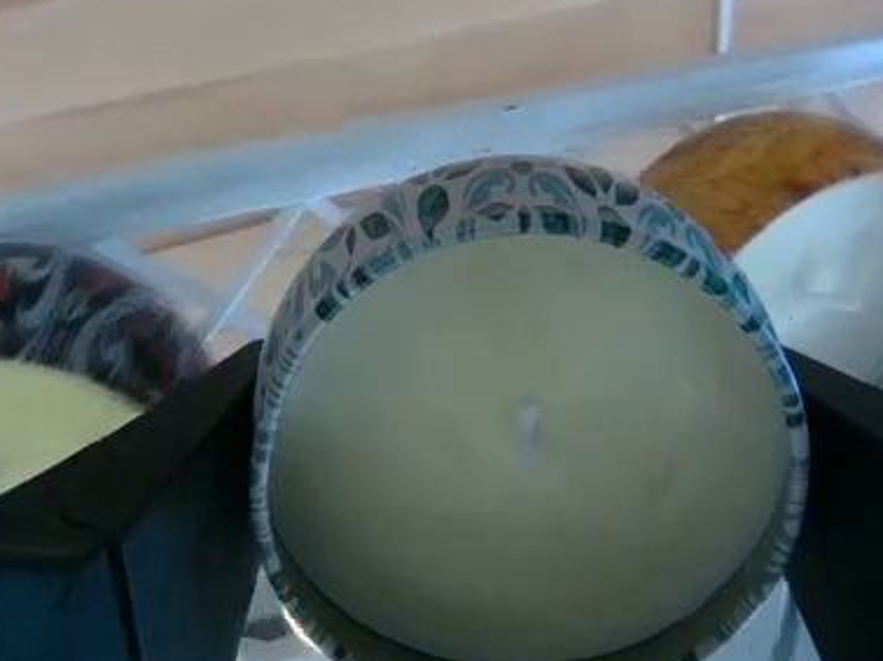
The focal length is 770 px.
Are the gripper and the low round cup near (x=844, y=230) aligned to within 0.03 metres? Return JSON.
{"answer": false}

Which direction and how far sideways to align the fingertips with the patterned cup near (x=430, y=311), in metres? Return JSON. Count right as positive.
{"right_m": -0.013}

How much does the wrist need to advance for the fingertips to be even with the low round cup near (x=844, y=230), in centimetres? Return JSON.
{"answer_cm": 2.6}

